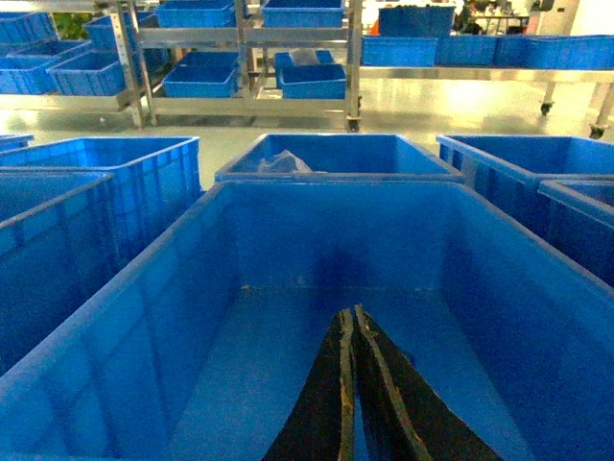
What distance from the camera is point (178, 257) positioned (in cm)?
33.2

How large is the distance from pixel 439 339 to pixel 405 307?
0.070 metres

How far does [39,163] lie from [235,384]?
0.740 meters

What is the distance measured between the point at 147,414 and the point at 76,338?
103 mm

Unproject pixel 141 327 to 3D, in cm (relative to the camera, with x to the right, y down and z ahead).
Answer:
(-12.0, 6.0, 26.3)

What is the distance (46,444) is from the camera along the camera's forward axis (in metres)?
0.173

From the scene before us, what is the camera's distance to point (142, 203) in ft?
2.198

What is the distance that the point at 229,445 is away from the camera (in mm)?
323

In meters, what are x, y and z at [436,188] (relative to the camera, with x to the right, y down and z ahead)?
(0.157, -0.066, 0.499)

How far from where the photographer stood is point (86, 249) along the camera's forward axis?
48.6 cm

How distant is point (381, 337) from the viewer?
89 mm

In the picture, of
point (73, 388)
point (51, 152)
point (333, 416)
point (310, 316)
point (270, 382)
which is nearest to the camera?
point (333, 416)

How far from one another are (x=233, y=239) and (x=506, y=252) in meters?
0.328

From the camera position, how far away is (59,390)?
0.596ft

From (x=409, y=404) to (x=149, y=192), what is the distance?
713 mm

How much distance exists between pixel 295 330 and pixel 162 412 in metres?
0.198

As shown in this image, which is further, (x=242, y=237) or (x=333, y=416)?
(x=242, y=237)

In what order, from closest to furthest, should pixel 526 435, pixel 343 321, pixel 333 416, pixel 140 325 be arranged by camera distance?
pixel 333 416 → pixel 343 321 → pixel 140 325 → pixel 526 435

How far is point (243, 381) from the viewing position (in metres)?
0.390

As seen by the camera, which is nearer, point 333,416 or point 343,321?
point 333,416

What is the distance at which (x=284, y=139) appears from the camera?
95.3 cm

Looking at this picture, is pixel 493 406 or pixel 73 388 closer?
pixel 73 388

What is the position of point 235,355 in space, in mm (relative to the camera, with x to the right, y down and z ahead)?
(-88, 129, 424)
